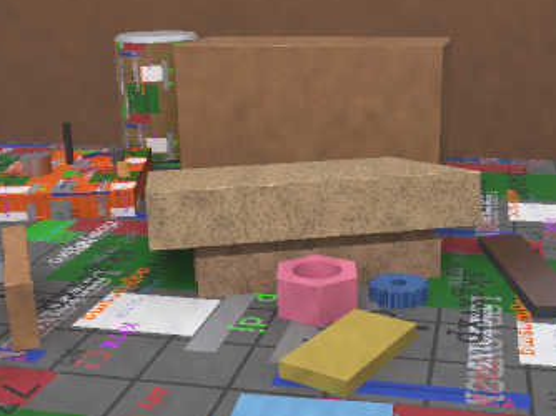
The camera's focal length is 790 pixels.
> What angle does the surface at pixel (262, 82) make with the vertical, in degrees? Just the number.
0
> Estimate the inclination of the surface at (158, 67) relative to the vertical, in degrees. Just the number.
0
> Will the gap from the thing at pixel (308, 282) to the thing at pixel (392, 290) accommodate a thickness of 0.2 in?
Yep.
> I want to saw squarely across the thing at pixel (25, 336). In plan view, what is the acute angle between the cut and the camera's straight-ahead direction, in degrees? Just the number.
72
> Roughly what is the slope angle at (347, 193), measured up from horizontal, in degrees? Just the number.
80
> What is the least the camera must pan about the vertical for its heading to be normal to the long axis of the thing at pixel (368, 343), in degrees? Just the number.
55
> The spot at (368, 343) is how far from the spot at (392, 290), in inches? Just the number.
2.3
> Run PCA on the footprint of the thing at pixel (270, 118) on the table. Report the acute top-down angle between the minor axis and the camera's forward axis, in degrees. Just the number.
16
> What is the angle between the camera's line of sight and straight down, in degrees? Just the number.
74
